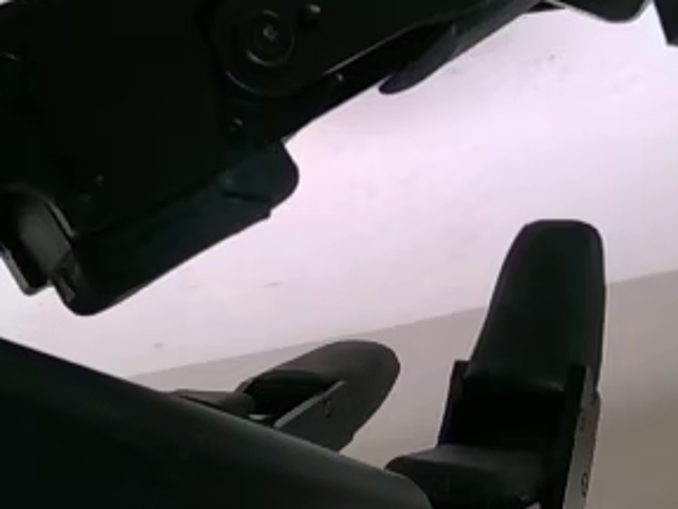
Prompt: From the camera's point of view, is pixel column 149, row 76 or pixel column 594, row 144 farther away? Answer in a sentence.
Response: Of pixel column 594, row 144 and pixel column 149, row 76, the one sitting further away is pixel column 594, row 144.

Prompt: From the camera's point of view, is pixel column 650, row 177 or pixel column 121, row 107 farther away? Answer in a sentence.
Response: Of pixel column 121, row 107 and pixel column 650, row 177, the one sitting further away is pixel column 650, row 177.

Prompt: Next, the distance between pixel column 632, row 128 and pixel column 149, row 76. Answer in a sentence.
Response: The distance of pixel column 632, row 128 from pixel column 149, row 76 is about 13.6 in.

